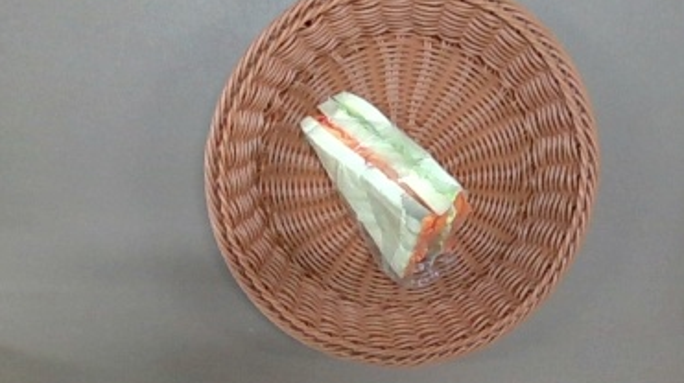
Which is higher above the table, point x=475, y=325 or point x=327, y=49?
point x=475, y=325

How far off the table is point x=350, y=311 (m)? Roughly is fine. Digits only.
0.03

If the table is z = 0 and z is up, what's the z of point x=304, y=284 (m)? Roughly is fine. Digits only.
0.02

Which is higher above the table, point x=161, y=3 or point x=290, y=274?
point x=290, y=274

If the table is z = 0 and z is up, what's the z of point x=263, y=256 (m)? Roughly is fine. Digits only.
0.03

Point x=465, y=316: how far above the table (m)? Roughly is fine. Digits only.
0.04

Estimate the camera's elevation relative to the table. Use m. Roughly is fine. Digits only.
0.59

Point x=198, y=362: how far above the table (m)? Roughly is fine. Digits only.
0.00

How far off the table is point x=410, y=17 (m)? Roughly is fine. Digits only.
0.03

